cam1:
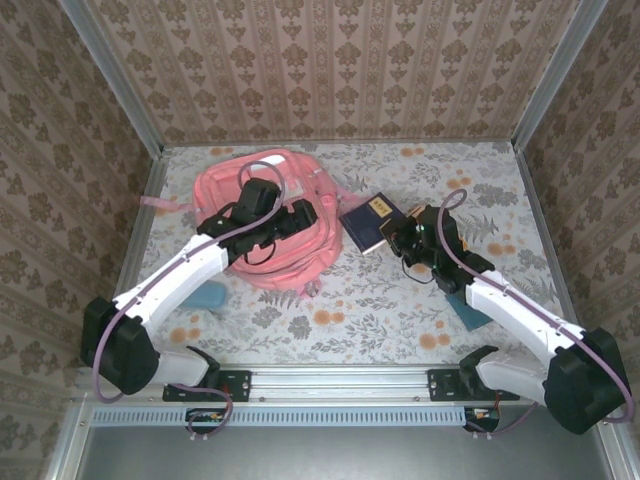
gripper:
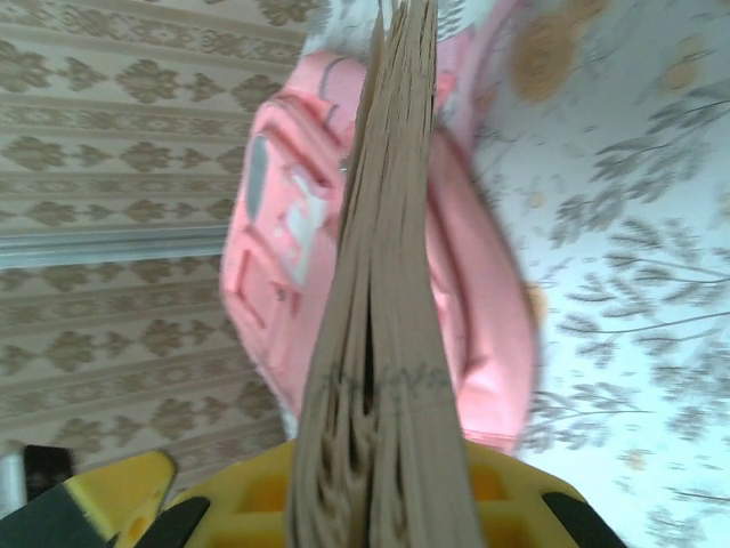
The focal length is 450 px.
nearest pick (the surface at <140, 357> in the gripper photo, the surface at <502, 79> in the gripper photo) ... The surface at <502, 79> in the gripper photo.
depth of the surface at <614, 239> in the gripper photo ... 8.7 in.
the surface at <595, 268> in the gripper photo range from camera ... 9.1 in.
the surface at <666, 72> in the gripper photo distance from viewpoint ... 7.6 in.
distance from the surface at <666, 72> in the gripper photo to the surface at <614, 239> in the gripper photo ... 3.0 in.
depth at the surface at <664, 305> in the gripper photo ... 8.1 in.
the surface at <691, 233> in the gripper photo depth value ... 7.5 in.
